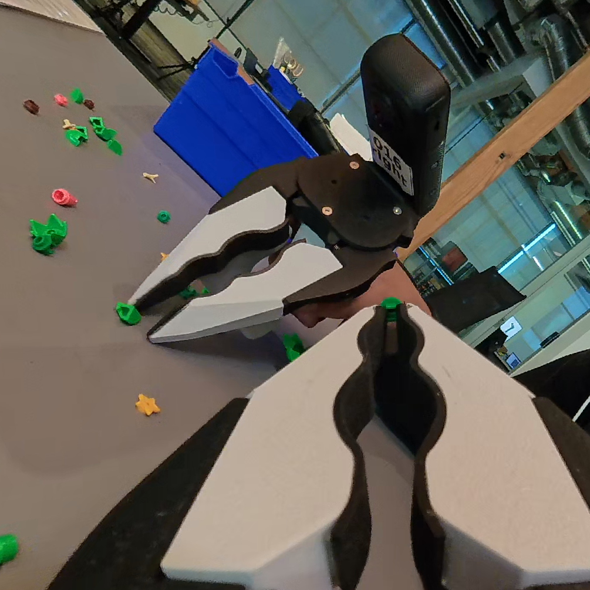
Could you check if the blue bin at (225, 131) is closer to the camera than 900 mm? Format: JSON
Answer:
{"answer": true}
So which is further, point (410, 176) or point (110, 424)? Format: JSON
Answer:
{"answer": "point (410, 176)"}
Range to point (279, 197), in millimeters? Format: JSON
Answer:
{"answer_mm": 284}
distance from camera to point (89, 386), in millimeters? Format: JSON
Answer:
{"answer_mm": 198}
